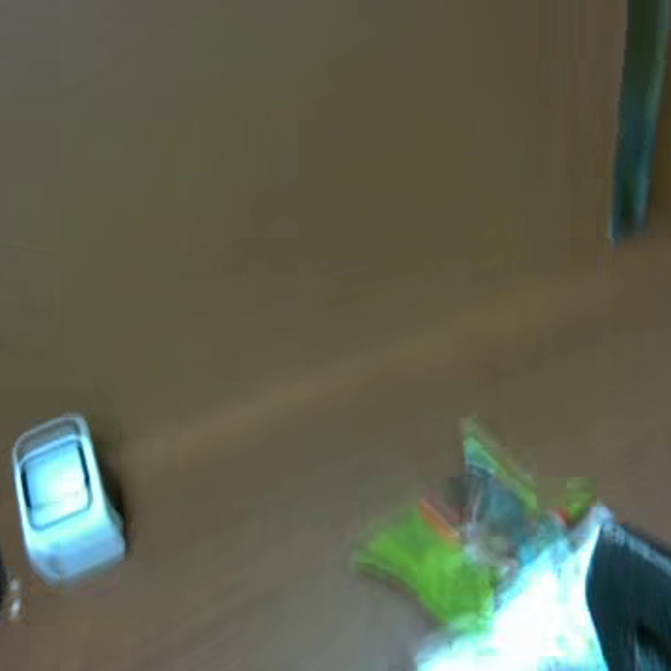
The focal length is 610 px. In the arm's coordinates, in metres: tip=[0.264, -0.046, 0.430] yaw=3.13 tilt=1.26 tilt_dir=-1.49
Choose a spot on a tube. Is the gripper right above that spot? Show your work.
Tube: pixel (522, 606)
Spot straight below the gripper: below the image
Offset right in the image ≈ 0.063 m
Offset up in the image ≈ 0.144 m
Image right, in the arm's axes = (cos(yaw), sin(yaw)) = (cos(3.13), sin(3.13)) = (-1.000, 0.012)
Image up, in the arm's axes = (-sin(yaw), cos(yaw)) = (-0.012, -1.000)
Move = offset right × image right + offset up × image up = 0.063 × (-1.000, 0.012) + 0.144 × (-0.012, -1.000) = (-0.065, -0.143) m
Target = tip + move = (0.264, -0.046) + (-0.065, -0.143) = (0.199, -0.189) m
Distance to move = √((-0.065)² + (-0.143)²) = 0.157 m
Lined up (within 0.02 m)? 0.157 ≥ 0.02, so no
